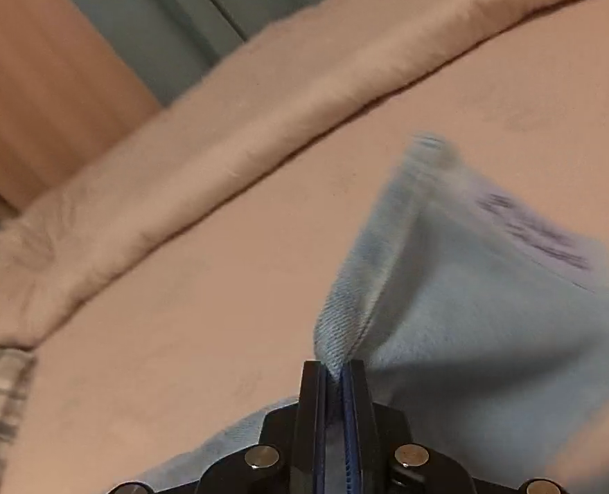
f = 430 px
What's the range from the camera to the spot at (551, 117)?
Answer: 12.5 inches.
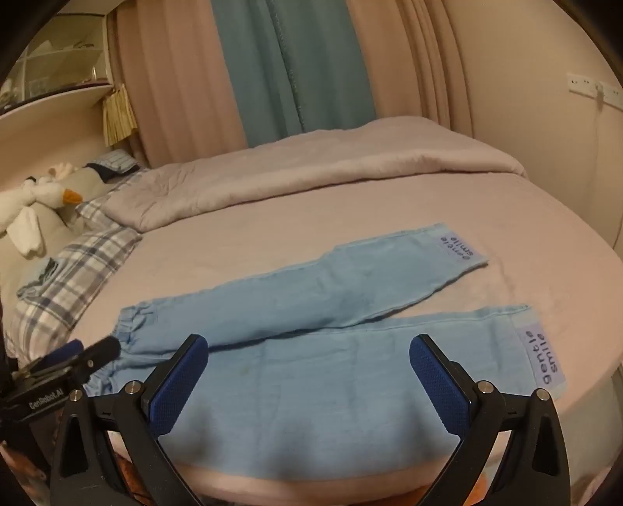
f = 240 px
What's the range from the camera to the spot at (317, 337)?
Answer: 11.4 inches.
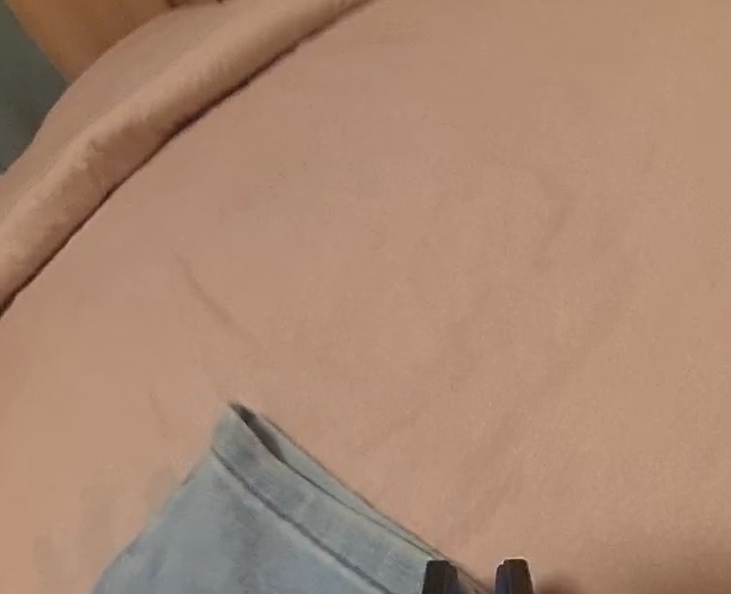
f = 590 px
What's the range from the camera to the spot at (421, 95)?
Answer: 15.2 inches.
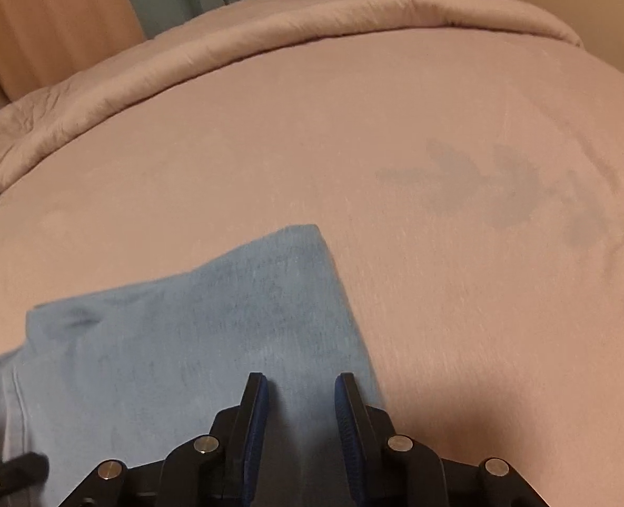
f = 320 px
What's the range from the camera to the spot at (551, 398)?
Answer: 3.8 inches.
